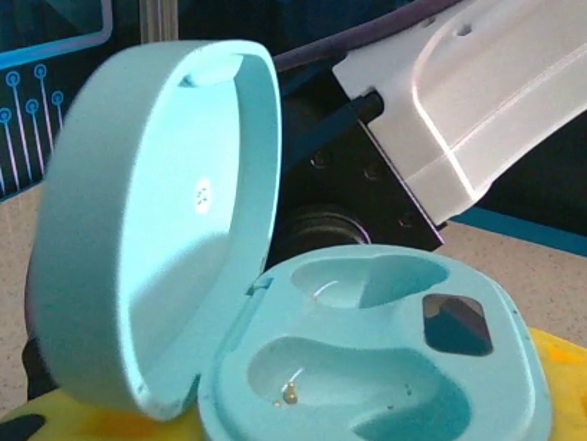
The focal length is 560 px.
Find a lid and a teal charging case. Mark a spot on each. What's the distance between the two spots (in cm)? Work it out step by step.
Lid: pixel (161, 185), depth ≈ 7.2 cm
Teal charging case: pixel (331, 394), depth ≈ 6.6 cm
Difference across the image ≈ 3.3 cm
Depth difference = 7.2 - 6.6 = 0.6 cm
Straight-line distance = √(difference across the image² + depth difference²) = √(3.3² + 0.6²) = 3.4 cm
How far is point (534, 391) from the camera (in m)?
0.06
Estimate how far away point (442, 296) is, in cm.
7.9
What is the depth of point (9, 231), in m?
0.58
